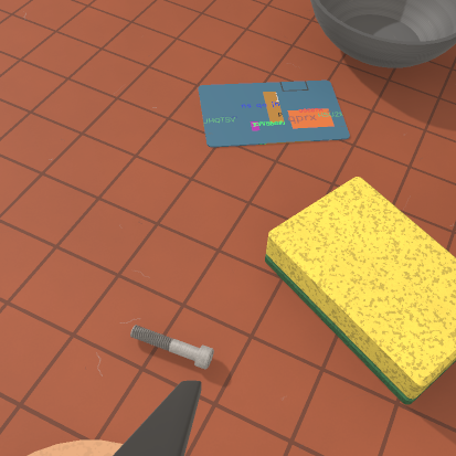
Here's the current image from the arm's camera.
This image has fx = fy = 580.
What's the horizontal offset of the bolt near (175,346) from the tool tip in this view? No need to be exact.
Left: 60 millimeters
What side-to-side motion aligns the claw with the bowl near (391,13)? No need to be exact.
Right: 67 millimeters
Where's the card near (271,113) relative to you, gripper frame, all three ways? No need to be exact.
Left: 20 millimeters, up: 72 millimeters, forward: 215 millimeters
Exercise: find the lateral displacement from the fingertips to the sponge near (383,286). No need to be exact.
Right: 31 millimeters
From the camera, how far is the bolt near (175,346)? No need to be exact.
247 millimeters
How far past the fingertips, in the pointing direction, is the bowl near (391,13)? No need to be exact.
301 millimeters
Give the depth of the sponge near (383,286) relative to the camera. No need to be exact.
256 millimeters
